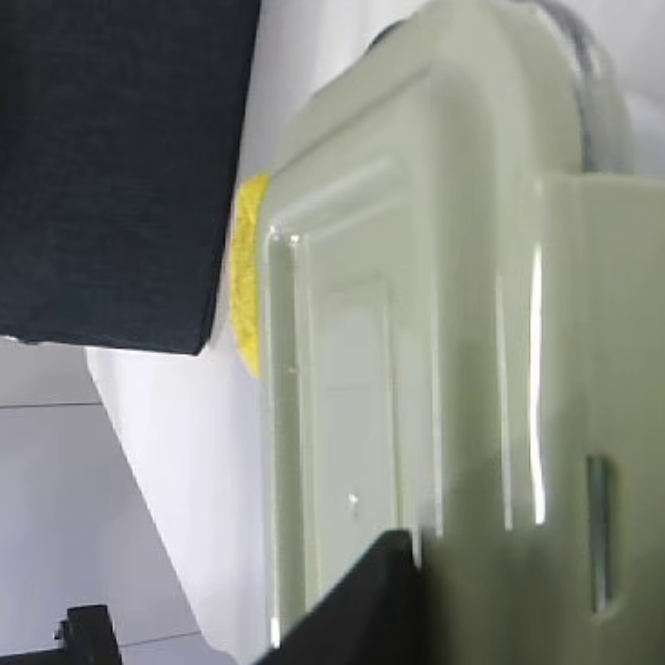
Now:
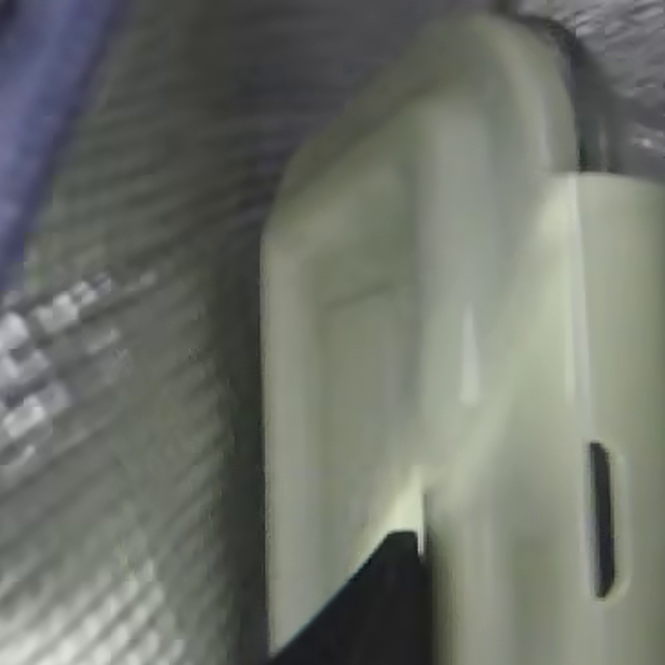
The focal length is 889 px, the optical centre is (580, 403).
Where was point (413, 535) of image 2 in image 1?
moved
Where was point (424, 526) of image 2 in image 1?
moved
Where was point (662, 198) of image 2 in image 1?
moved
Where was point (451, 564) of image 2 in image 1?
moved
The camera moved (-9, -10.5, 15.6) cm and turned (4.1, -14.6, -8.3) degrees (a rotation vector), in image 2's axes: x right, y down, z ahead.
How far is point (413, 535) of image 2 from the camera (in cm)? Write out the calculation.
In image 1: it moved, so can't triangulate
Depth by eye: about 11.7 cm
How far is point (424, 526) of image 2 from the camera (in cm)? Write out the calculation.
In image 1: it moved, so can't triangulate
Depth by eye: about 11.0 cm
